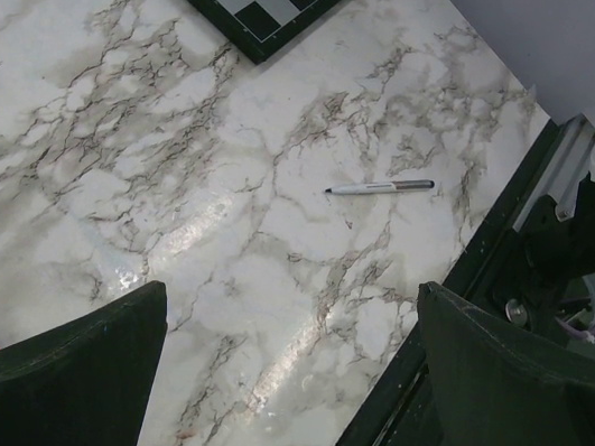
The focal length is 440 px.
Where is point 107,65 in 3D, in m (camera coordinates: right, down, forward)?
(-0.154, -0.127, 0.362)

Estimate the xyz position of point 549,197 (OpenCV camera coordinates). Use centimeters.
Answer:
(32.2, -3.2, 54.9)

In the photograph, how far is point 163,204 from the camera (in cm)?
33.9

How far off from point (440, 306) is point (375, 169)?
33.4cm

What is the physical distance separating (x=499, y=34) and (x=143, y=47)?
1.739 feet

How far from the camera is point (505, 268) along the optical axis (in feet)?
1.54

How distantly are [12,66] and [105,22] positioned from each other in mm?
85

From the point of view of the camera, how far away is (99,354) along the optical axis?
10.1 cm

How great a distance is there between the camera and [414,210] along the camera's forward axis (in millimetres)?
449

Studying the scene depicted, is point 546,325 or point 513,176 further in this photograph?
point 513,176

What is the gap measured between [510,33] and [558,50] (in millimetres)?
73

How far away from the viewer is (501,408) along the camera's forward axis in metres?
0.08

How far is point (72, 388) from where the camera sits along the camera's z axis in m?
0.09

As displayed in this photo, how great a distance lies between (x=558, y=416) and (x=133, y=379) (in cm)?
10.3

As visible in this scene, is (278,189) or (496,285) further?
(496,285)

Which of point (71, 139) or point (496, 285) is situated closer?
point (71, 139)

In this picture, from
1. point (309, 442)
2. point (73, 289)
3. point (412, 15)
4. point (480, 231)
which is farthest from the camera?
point (412, 15)

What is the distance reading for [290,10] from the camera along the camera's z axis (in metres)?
0.45

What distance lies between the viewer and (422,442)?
0.36m

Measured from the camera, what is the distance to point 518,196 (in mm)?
538

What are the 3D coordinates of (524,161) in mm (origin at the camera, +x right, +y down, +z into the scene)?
(301, -81, 571)

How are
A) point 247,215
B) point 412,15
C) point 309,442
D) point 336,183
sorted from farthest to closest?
point 412,15, point 336,183, point 247,215, point 309,442

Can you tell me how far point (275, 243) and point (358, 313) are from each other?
0.307ft
